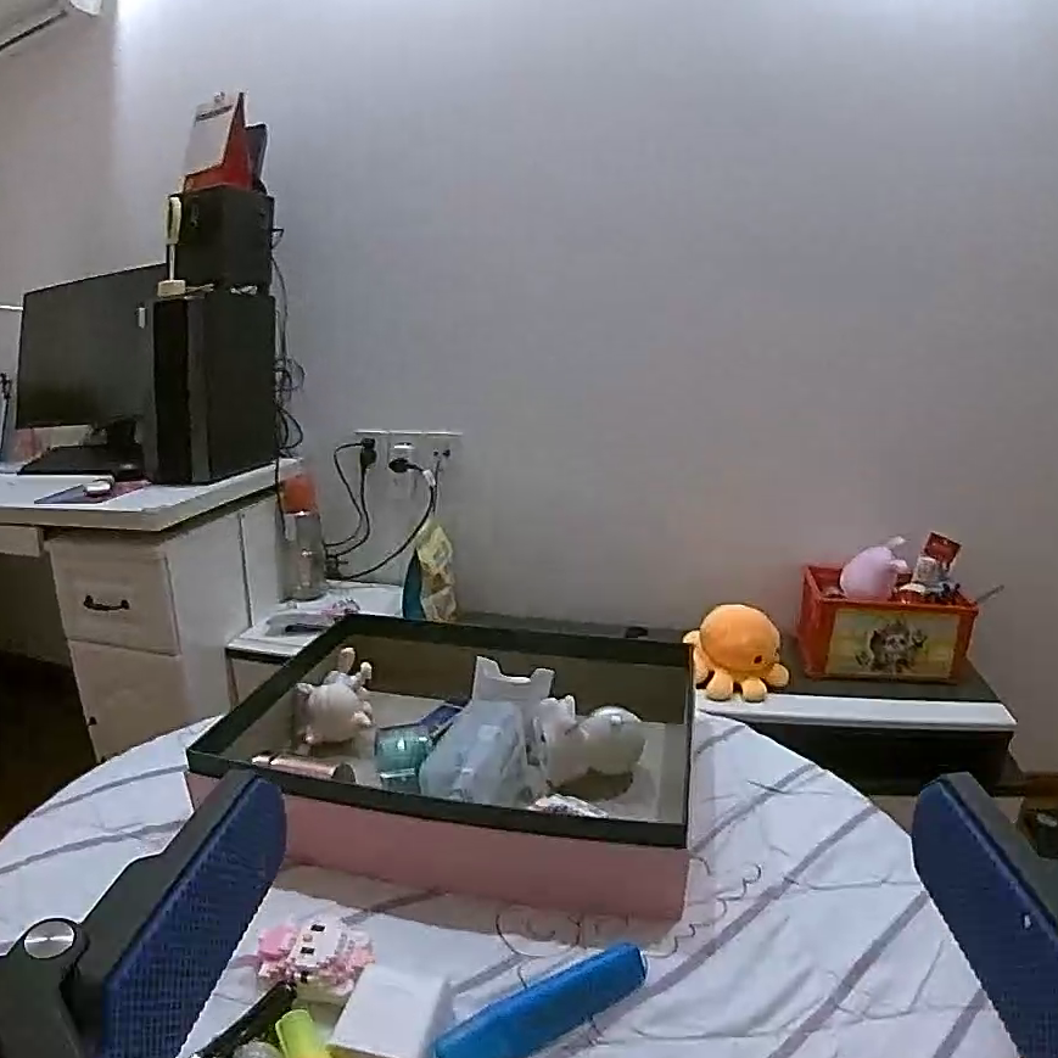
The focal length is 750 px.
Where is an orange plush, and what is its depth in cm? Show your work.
Pixel: (733, 642)
Edge pixels: (724, 604), (749, 704)
Size in pixels = sqrt((749 - 724)^2 + (704 - 604)^2) = 103 px
Physical size: about 17.7 cm
Distance = focal length * physical size / size in pixels = 750 * 17.7 / 103 = 128.9 cm
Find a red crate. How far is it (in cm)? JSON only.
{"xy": [884, 632], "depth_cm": 131.0}
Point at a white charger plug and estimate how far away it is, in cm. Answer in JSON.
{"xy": [388, 1026], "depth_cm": 25.0}
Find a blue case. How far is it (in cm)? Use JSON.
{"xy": [543, 1012], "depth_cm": 27.0}
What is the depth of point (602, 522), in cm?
153.1
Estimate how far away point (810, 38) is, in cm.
120.1
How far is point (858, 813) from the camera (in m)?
0.429
